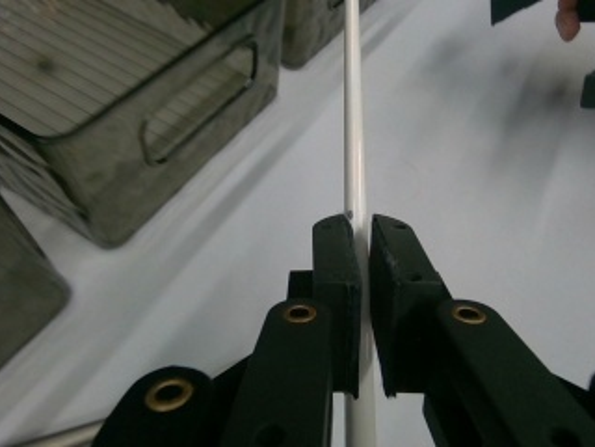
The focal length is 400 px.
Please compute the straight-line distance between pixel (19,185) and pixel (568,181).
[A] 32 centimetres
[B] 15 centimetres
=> [A]
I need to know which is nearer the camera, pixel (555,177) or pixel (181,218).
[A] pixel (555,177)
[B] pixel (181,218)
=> [B]
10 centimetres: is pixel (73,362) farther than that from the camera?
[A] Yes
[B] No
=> [A]
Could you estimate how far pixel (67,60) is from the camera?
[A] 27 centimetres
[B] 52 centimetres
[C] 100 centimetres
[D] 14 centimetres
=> [A]
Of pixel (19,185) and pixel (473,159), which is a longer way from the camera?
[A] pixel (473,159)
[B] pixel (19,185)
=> [A]
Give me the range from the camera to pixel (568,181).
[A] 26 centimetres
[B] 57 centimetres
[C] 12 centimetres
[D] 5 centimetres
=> [A]
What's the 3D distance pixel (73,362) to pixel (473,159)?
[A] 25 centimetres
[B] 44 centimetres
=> [A]
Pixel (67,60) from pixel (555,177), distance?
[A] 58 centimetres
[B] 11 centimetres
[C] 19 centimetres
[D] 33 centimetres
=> [D]
